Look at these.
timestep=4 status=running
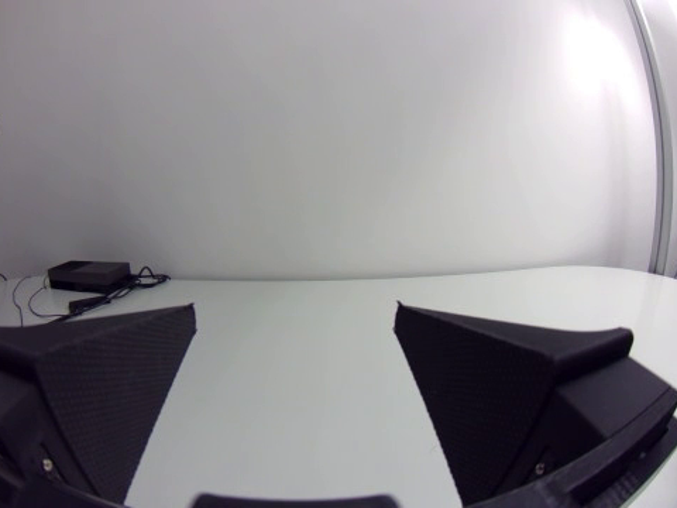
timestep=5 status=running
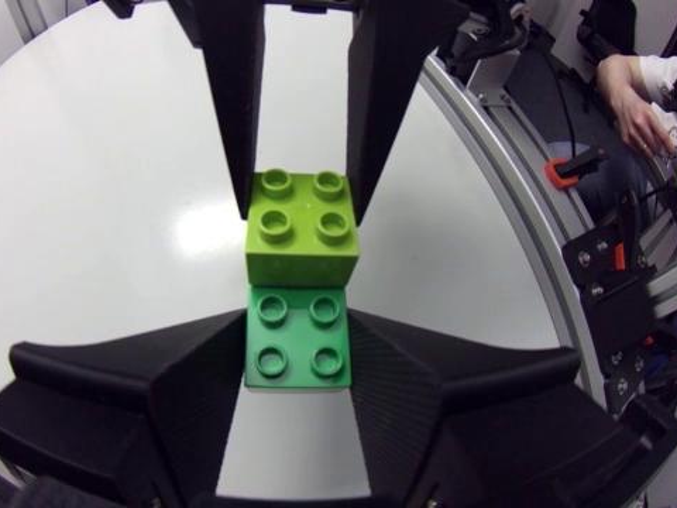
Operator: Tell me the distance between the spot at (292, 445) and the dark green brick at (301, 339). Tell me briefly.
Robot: 0.129 meters
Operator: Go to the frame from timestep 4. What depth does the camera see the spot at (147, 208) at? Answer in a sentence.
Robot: The camera is 0.720 meters from the spot at (147, 208).
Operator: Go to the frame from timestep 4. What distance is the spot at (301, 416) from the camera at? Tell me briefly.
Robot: 0.326 meters, roughly.
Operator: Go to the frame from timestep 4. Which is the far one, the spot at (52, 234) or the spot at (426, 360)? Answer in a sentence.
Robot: The spot at (52, 234) sits farther back.
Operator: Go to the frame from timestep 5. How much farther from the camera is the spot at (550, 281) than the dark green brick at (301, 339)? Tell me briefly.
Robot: Around 0.143 meters deeper.
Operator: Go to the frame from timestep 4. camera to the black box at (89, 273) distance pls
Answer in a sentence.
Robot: It's roughly 0.619 meters from the lens.
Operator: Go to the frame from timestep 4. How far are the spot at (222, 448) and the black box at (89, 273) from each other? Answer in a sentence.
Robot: It comes to 0.629 meters.
